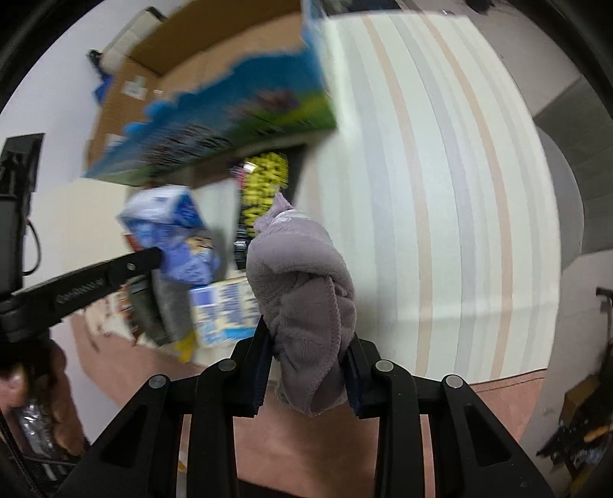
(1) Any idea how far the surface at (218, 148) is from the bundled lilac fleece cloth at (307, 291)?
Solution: approx. 24.2cm
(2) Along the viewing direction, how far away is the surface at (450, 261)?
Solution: approx. 17.8cm
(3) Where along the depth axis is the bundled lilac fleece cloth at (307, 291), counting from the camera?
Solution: approx. 8.6cm
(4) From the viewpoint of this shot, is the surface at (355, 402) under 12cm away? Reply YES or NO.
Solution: YES
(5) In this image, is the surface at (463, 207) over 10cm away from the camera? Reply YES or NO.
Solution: YES
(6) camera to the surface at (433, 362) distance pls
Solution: approx. 18.2cm
